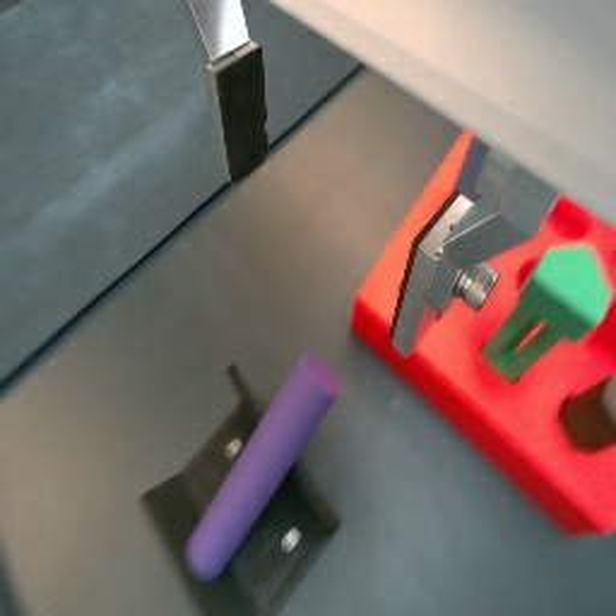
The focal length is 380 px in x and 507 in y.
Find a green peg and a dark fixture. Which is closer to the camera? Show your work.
Green peg: at (559, 301), depth ≈ 22.4 cm
Dark fixture: at (174, 513), depth ≈ 30.2 cm
Depths: 22.4 < 30.2
Closer: green peg
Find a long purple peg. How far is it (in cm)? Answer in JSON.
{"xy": [265, 460], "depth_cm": 25.5}
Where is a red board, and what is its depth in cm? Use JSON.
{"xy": [494, 412], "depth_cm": 29.8}
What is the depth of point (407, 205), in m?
0.431
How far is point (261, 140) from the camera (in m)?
0.158
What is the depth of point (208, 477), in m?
0.327
